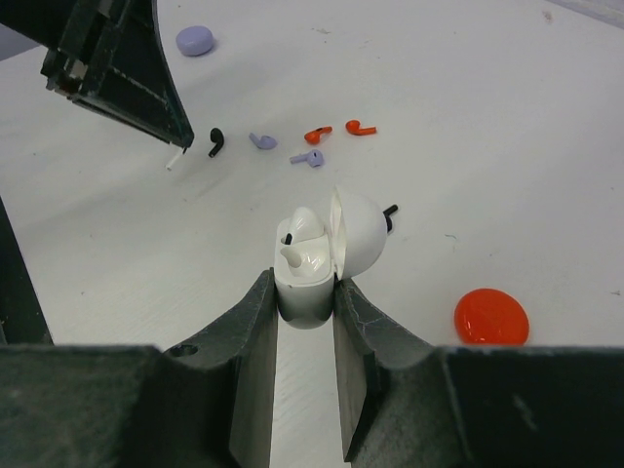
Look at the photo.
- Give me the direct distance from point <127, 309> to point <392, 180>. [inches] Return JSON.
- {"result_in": 10.1}
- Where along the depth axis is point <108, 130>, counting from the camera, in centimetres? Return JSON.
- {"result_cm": 43.1}
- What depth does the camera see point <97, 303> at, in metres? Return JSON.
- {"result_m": 0.310}
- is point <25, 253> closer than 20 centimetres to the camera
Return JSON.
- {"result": false}
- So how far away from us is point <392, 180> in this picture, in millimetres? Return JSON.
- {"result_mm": 359}
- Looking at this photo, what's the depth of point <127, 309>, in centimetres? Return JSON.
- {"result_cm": 30.6}
